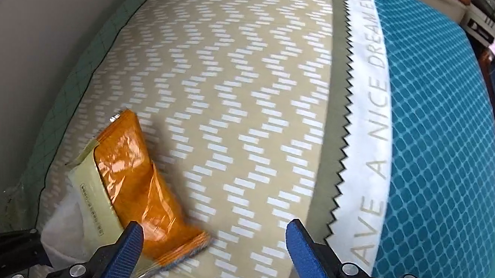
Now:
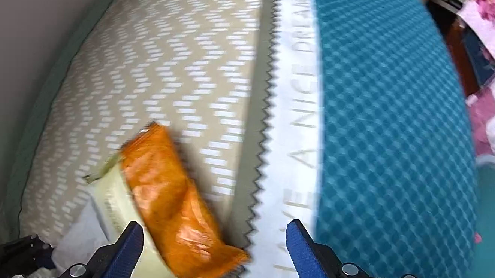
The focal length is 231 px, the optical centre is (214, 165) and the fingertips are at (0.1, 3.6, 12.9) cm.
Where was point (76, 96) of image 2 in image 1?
[125, 70]
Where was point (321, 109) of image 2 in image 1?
[391, 124]
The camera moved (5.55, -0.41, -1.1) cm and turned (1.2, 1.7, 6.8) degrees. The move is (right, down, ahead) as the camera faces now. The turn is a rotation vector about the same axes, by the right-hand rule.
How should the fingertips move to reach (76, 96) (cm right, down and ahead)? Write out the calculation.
Same point in image 1: (125, 70)
Lens distortion: too large to triangulate
Depth ≈ 25.2 cm
Right of the camera ≈ -18.0 cm
Down from the camera ≈ -9.0 cm
Offset = (right, down, depth) − fingertips = (-18.0, -9.0, 25.2) − (0.1, 3.6, 12.9) = (-18.1, -12.6, 12.3) cm
Between the fingers? no
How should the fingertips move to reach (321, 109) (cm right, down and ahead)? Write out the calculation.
Same point in image 1: (391, 124)
Lens distortion: too large to triangulate
Depth ≈ 16.7 cm
Right of the camera ≈ 8.5 cm
Down from the camera ≈ -4.5 cm
Offset = (right, down, depth) − fingertips = (8.5, -4.5, 16.7) − (0.1, 3.6, 12.9) = (8.4, -8.1, 3.8) cm
Between the fingers? no
